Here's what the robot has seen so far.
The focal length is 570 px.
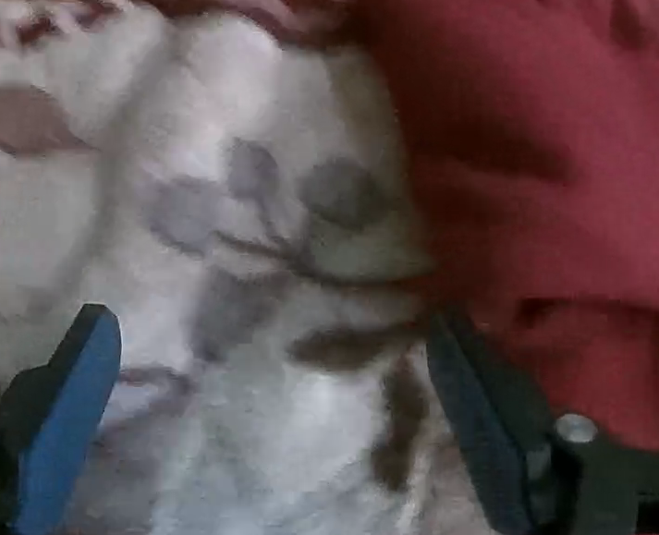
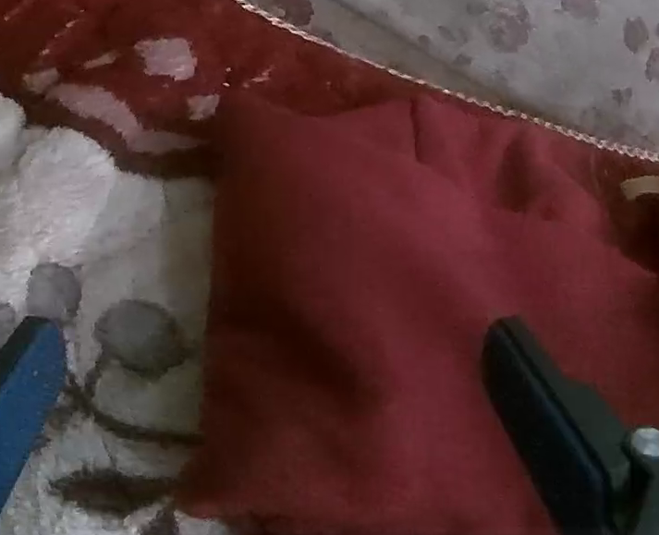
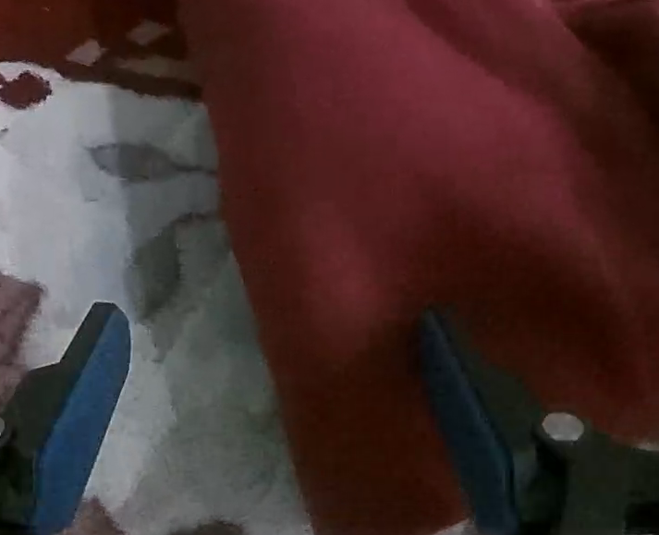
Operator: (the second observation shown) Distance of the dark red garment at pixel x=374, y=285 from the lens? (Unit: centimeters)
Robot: 15.7
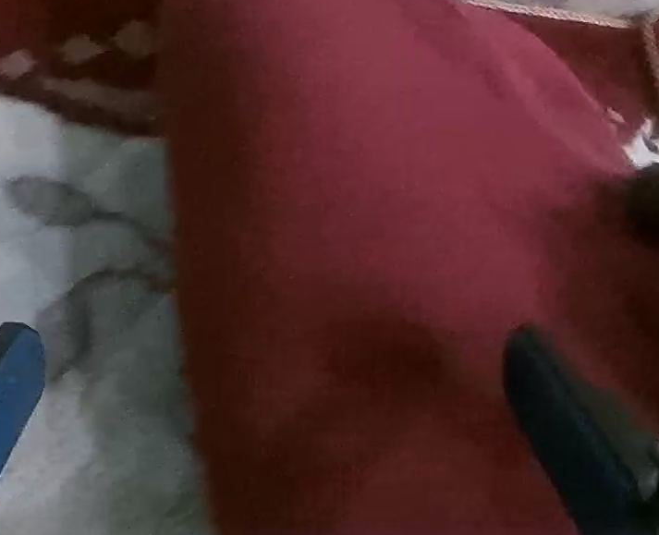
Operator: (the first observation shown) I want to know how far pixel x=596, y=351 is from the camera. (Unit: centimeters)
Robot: 14.3
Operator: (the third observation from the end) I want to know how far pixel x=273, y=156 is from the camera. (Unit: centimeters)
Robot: 18.0
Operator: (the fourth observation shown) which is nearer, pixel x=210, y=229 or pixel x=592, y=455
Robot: pixel x=592, y=455
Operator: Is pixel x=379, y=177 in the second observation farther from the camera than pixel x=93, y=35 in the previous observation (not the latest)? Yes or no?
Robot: no
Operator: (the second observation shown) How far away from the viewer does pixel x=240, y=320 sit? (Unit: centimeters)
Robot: 15.4
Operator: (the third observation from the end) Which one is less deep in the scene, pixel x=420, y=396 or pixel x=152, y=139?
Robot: pixel x=420, y=396
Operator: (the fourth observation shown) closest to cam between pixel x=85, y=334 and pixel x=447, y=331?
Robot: pixel x=447, y=331
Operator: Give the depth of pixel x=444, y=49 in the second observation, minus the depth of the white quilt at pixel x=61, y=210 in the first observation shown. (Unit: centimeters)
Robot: 12.4
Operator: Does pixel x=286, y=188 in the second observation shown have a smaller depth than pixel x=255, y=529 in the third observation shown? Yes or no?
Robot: no
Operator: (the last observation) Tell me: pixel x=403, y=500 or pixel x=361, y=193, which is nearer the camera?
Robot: pixel x=403, y=500
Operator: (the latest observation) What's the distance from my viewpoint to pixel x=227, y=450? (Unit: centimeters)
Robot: 12.5
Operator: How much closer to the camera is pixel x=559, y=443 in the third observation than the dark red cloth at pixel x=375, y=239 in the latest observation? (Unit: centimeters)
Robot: 5.7
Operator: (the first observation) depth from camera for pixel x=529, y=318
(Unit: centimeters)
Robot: 14.5
